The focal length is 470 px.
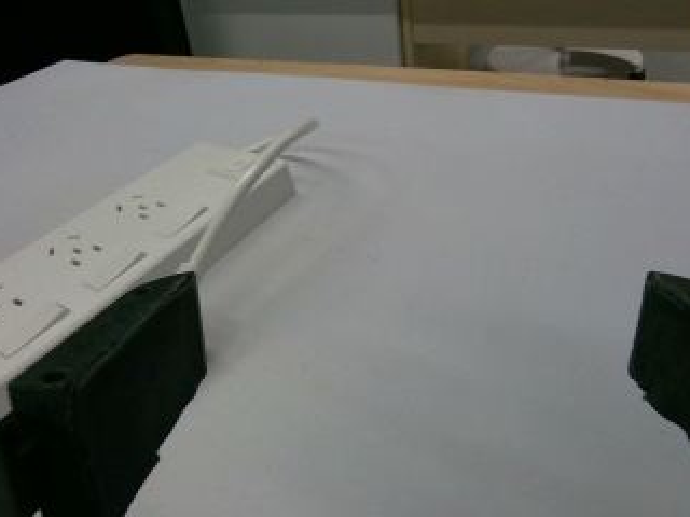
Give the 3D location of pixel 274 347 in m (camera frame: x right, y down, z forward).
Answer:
(-0.032, 0.041, 0.216)

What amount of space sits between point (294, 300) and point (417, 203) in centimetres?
10.2

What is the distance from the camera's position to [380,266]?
0.248 metres

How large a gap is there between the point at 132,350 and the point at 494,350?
0.158 m

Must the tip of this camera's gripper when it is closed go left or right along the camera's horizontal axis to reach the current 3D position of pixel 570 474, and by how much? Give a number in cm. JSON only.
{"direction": "right", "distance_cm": 6.0}

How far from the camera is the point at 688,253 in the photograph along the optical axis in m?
0.220

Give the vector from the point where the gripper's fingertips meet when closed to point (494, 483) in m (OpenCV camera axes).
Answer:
(0.035, 0.068, 0.043)

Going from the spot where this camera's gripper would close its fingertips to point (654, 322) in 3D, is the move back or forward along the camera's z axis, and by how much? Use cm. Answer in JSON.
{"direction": "back", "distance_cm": 3.0}

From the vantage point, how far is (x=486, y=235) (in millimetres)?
253

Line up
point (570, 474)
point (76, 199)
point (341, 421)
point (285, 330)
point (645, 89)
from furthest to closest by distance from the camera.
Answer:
1. point (645, 89)
2. point (76, 199)
3. point (285, 330)
4. point (341, 421)
5. point (570, 474)

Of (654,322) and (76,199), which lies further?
(76,199)

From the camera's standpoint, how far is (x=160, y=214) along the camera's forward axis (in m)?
0.272

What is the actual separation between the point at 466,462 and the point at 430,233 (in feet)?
0.432

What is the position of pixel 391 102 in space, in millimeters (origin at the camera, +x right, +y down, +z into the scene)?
(41, -136, 407)

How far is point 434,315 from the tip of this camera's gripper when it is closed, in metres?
0.109

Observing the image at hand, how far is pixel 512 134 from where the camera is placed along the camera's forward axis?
334 millimetres

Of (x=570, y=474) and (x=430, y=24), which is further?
(x=430, y=24)

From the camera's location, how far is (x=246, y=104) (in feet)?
1.478

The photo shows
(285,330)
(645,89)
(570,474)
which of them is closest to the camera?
(570,474)

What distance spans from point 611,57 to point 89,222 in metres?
1.915

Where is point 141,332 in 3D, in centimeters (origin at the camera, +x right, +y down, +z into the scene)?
(-3.2, 1.2, 7.6)

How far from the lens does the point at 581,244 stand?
0.775 ft

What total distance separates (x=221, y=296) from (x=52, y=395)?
190mm

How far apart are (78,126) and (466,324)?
443 mm

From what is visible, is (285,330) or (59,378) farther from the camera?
(285,330)

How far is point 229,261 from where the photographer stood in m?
0.270

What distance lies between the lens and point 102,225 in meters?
0.274
